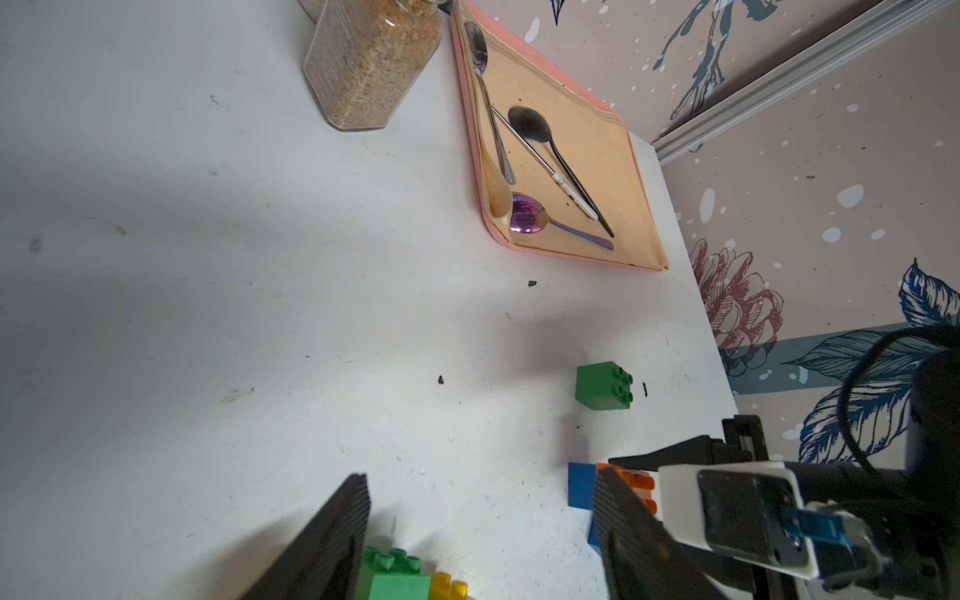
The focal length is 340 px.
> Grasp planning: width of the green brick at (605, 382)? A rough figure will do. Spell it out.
two inches
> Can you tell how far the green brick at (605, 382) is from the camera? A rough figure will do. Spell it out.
twelve inches
